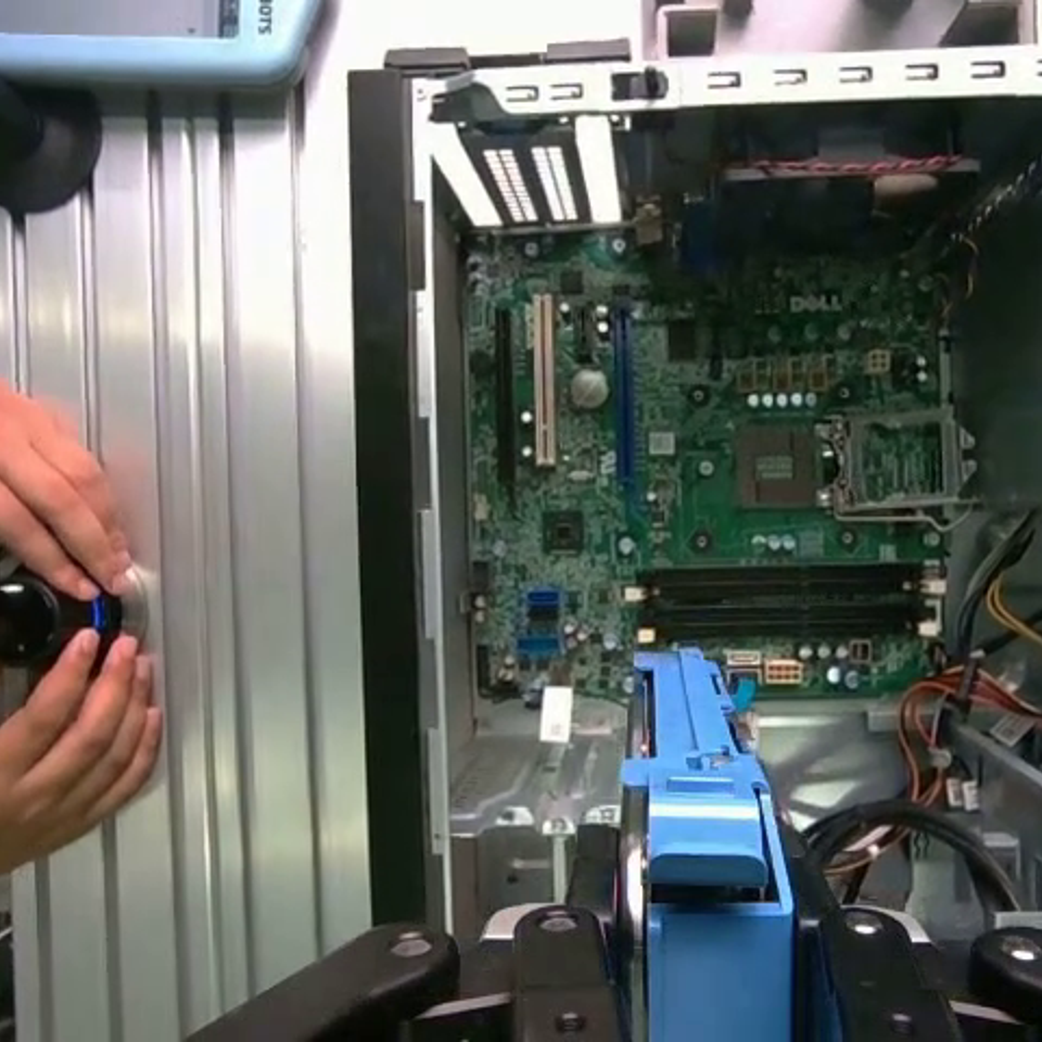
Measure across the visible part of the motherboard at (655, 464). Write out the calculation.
Physical size ~ 24.9 cm
Opposite edges: (469, 464), (964, 464)
Size in pixels = 964 - 469 = 495 px
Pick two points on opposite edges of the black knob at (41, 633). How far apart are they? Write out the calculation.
Physical size ~ 3.9 cm
Opposite edges: (32, 665), (55, 590)
Size in pixels = sqrt((55 - 32)**2 + (665 - 590)**2) = 78 px
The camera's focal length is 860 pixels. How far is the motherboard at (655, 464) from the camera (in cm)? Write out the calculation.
Distance from the camera = focal length * physical size / size in pixels = 860 * 24.9 / 495 = 43.3 cm
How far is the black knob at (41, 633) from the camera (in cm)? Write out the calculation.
Distance from the camera = focal length * physical size / size in pixels = 860 * 3.9 / 78 = 43.0 cm
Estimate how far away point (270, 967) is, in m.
0.47
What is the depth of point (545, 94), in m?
0.29
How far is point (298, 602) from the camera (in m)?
0.47
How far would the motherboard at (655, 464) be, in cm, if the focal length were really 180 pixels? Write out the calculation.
Distance from the camera = focal length * physical size / size in pixels = 180 * 24.9 / 495 = 9.1 cm
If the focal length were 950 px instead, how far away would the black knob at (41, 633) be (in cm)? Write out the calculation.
Distance from the camera = focal length * physical size / size in pixels = 950 * 3.9 / 78 = 47.5 cm
